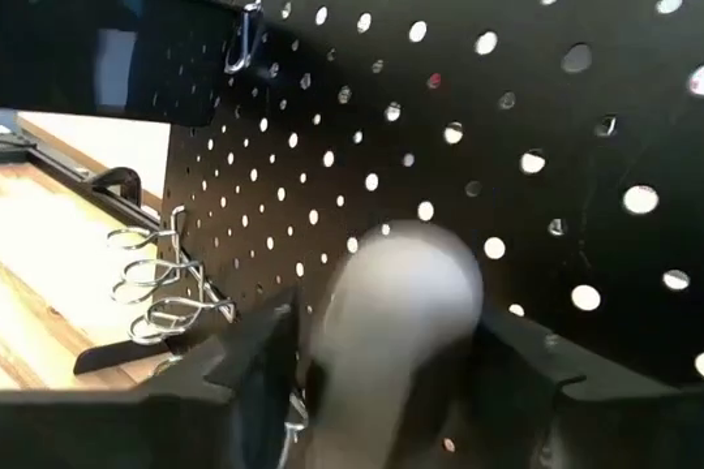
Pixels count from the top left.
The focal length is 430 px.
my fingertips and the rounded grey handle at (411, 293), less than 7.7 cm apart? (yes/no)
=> Yes.
